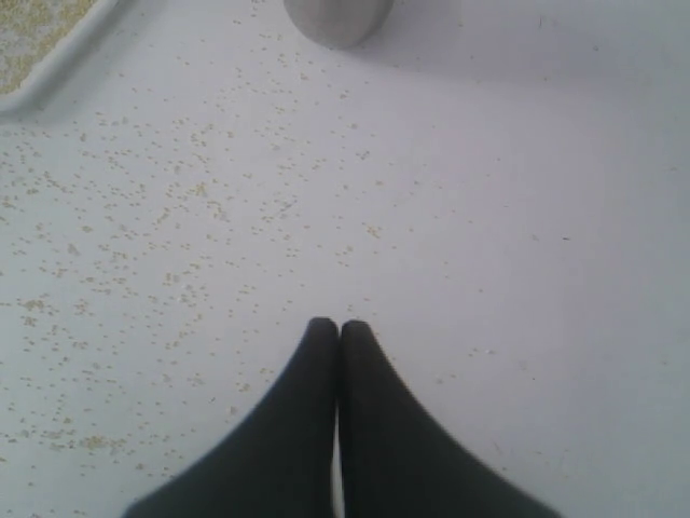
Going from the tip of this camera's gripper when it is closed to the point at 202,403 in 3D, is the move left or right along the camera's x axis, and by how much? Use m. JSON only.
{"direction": "left", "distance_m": 0.090}

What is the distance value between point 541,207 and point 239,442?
0.345m

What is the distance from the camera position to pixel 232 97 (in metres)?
0.390

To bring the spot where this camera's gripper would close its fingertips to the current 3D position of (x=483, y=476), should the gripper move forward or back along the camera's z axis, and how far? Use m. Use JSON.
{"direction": "back", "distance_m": 0.054}

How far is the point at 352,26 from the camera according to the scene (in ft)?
1.258

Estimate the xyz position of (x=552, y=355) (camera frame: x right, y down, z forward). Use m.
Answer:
(0.138, 0.077, 0.355)

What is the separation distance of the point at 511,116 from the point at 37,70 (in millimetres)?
346

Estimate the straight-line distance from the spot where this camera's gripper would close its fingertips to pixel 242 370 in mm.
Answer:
242

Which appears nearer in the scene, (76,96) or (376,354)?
(376,354)

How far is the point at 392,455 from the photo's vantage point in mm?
71

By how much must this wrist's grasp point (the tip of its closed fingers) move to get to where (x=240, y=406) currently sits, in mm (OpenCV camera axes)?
(-65, 75, 221)

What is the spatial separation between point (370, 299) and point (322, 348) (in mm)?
254

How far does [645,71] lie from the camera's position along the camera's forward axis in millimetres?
405

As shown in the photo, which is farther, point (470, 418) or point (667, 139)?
point (667, 139)

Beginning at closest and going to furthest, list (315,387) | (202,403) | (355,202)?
(315,387) → (202,403) → (355,202)

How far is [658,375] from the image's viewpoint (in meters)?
0.354

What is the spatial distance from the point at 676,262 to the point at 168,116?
372mm

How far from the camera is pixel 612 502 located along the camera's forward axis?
335 millimetres

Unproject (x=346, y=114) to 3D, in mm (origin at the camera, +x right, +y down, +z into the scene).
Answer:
(2, -91, 390)

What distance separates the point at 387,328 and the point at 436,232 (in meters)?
0.075

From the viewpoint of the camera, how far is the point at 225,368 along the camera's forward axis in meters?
0.347

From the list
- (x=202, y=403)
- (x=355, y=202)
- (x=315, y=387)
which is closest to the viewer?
(x=315, y=387)

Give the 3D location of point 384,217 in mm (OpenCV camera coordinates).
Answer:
(29, -16, 373)

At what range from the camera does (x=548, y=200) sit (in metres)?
0.380

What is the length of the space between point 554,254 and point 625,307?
0.058 metres

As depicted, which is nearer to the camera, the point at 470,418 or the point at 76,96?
the point at 470,418

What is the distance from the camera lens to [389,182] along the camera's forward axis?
37.9cm
